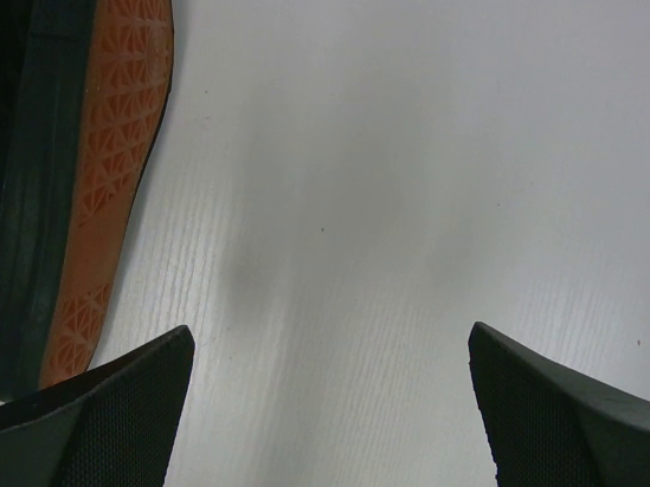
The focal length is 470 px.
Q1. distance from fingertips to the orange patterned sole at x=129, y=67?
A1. 149 millimeters

